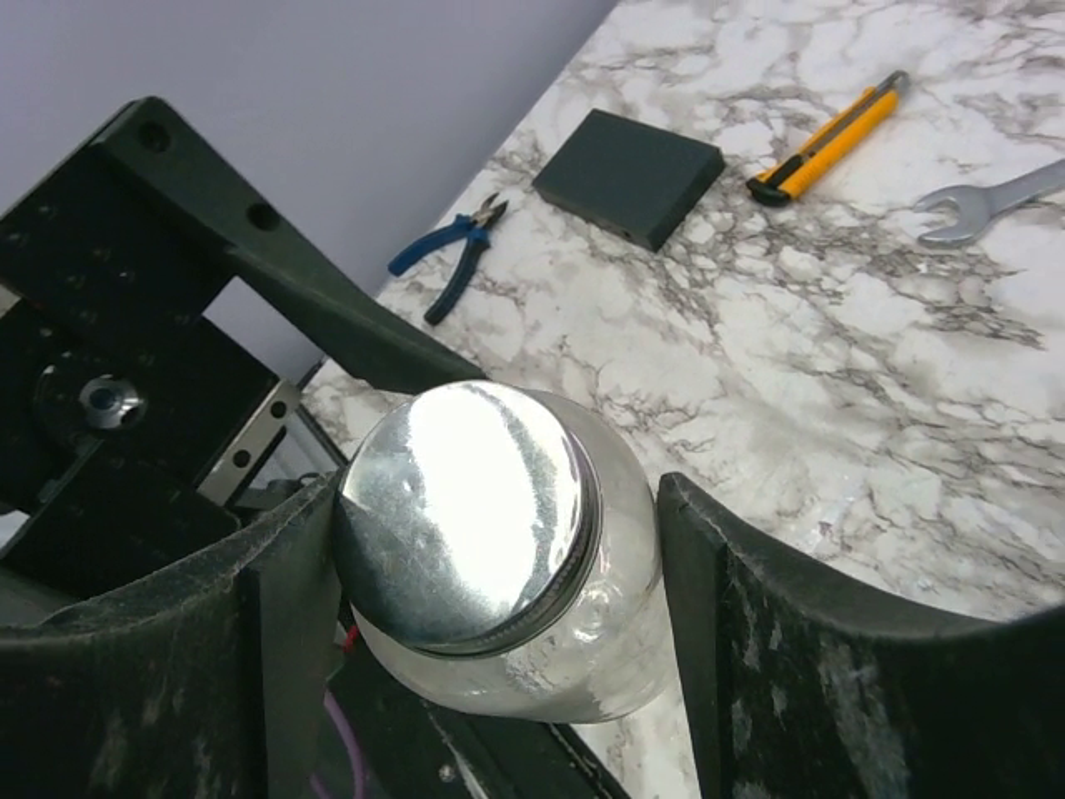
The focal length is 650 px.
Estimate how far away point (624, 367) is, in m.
0.535
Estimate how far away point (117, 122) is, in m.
0.168
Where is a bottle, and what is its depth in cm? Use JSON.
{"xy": [496, 533], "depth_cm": 12.1}
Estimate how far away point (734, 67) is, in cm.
61.0
